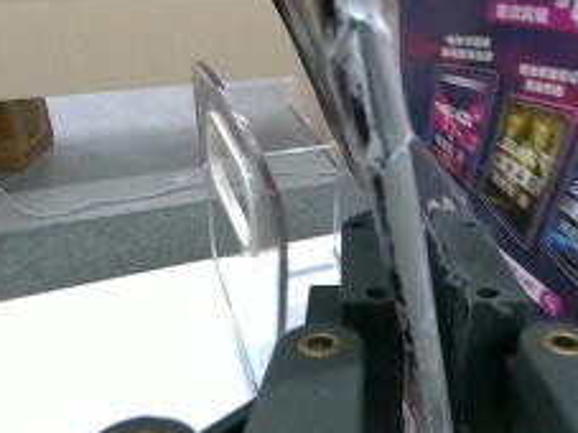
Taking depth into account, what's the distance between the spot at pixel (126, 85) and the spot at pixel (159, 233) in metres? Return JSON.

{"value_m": 0.39}

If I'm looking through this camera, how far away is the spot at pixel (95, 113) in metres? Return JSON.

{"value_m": 2.14}

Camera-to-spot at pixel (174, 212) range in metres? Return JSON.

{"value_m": 1.61}

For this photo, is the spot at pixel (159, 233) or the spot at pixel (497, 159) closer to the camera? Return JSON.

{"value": "spot at pixel (497, 159)"}

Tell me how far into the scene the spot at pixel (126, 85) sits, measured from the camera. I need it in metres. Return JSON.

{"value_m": 1.48}

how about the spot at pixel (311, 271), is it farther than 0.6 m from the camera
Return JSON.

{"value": false}

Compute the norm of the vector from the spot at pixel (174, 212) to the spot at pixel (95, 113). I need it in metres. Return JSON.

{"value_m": 0.75}

